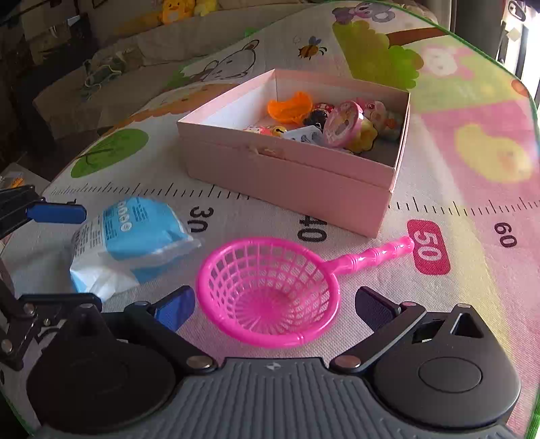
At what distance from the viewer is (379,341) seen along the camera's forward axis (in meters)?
0.07

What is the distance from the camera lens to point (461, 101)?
0.28 meters

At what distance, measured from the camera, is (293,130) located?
0.27m

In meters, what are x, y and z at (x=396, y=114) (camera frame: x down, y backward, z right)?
(-0.142, -0.266, 0.153)

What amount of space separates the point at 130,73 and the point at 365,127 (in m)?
1.71

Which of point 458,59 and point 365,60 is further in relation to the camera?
point 365,60

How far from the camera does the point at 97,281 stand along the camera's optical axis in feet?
0.48

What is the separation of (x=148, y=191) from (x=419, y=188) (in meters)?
0.29

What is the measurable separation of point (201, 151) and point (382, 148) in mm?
204

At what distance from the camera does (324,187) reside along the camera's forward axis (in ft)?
0.59

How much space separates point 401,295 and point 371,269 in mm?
30

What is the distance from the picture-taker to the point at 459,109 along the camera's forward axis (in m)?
0.28

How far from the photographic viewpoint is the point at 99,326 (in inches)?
2.50

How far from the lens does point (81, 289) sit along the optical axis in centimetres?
13.7

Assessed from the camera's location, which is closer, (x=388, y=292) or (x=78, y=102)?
(x=388, y=292)

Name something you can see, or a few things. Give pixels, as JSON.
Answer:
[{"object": "pink toy net", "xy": [270, 290]}]

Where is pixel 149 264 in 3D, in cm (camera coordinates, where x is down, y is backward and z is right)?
(2.6, -16.5, -9.0)

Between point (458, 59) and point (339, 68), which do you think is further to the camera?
point (339, 68)
